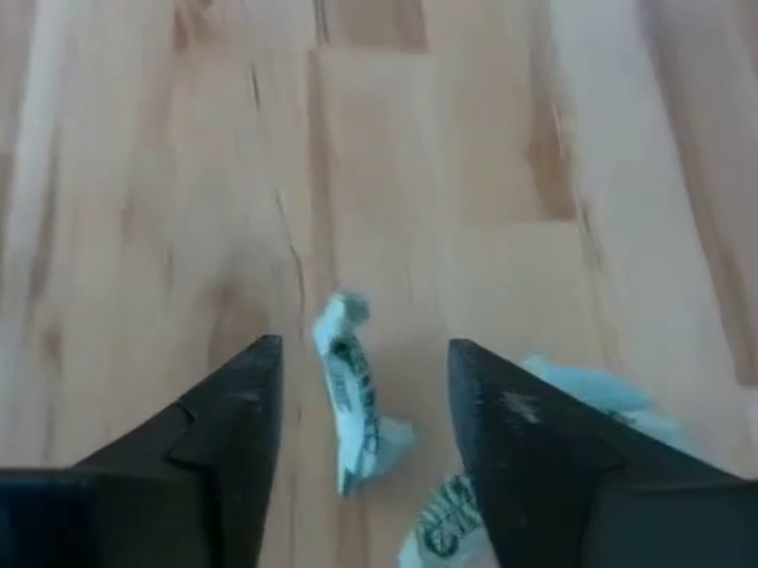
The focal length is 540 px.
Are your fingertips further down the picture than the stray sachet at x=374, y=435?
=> No.
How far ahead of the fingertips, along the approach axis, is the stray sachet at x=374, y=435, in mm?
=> 19 mm.
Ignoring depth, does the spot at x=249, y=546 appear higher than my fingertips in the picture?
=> No.
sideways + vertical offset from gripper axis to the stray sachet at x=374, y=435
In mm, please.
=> Right 3 mm / down 31 mm.
